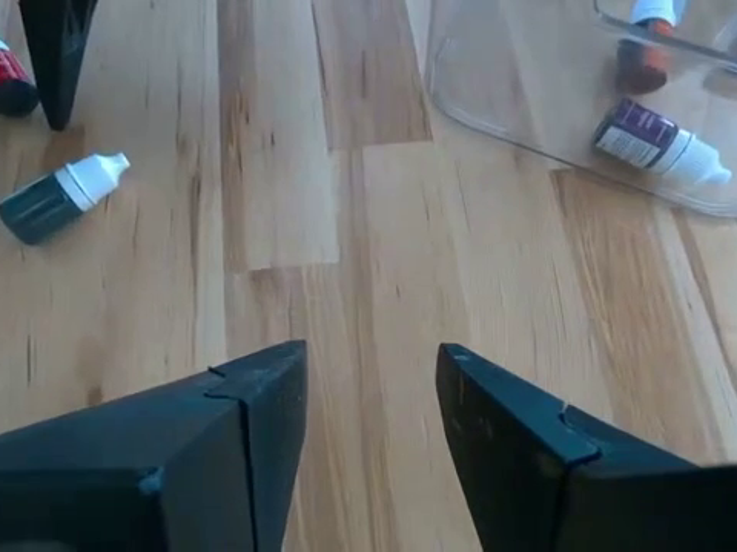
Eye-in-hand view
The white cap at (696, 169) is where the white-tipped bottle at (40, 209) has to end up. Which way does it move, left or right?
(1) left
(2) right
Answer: (2) right
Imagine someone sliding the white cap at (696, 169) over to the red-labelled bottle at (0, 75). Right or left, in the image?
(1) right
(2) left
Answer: (2) left
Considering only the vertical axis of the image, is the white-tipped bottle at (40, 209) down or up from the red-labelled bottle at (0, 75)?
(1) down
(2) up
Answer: (1) down
